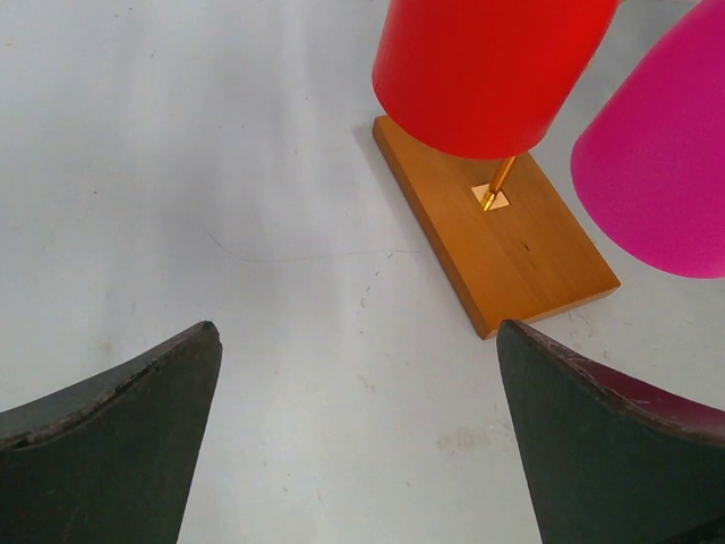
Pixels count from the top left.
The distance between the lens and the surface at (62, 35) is 0.45 metres.
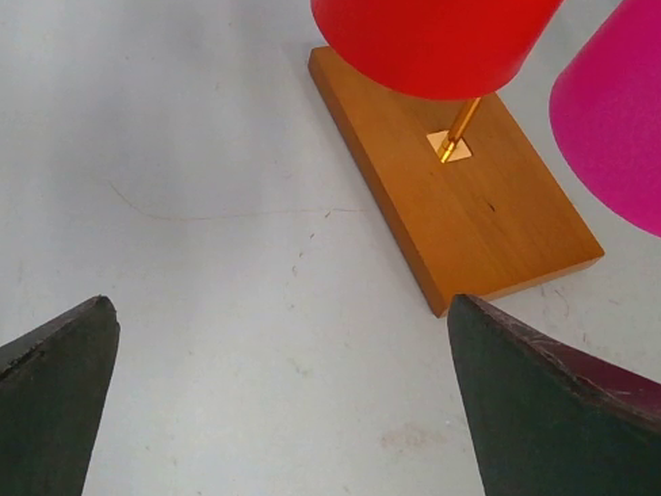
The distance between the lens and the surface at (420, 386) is 0.33 metres.
